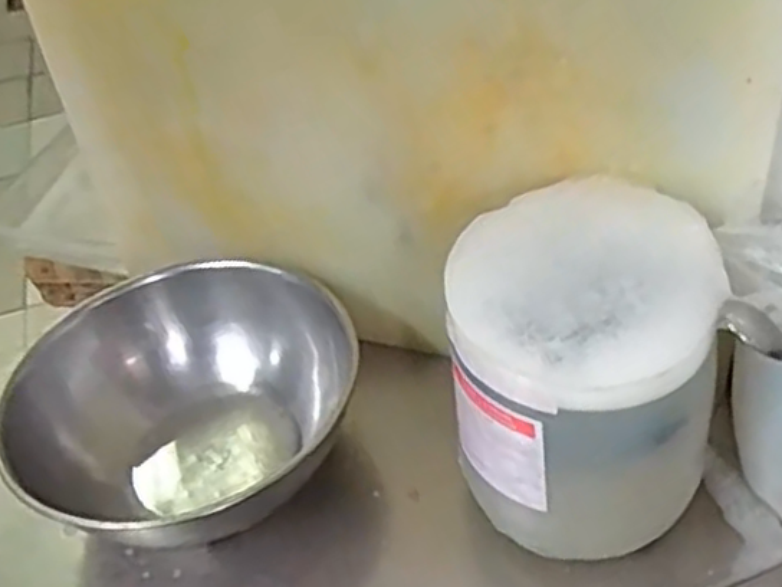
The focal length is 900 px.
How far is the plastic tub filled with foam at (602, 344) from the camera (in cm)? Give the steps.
Endpoints: (586, 177), (586, 558)
Real span ≈ 22.1 cm
Apparent span = 558 - 177 = 381 px
Depth = focal length · real span / apparent span = 900 · 22.1 / 381 = 52.2 cm
